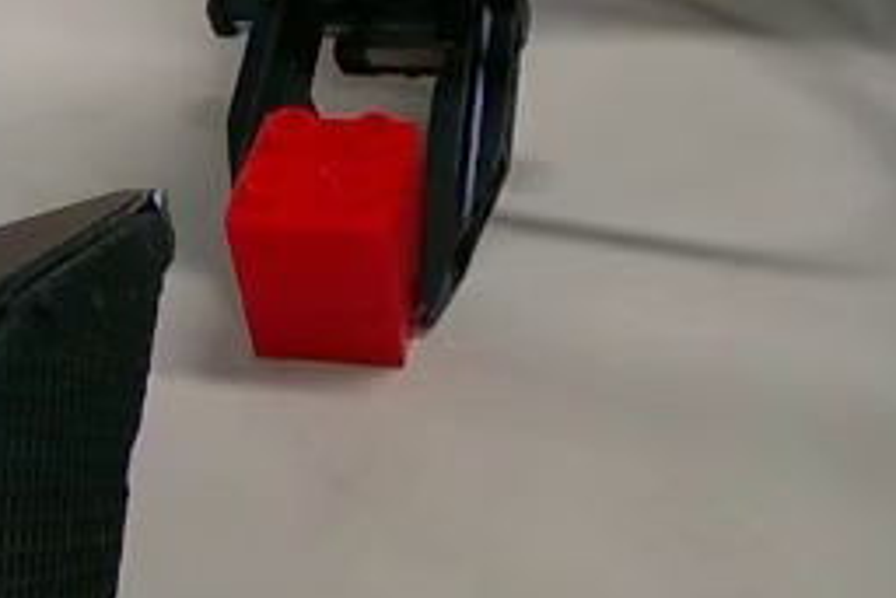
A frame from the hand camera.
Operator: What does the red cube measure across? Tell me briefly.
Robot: Edge to edge, the red cube spans 35mm.
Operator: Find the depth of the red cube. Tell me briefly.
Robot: The depth of the red cube is 251mm.
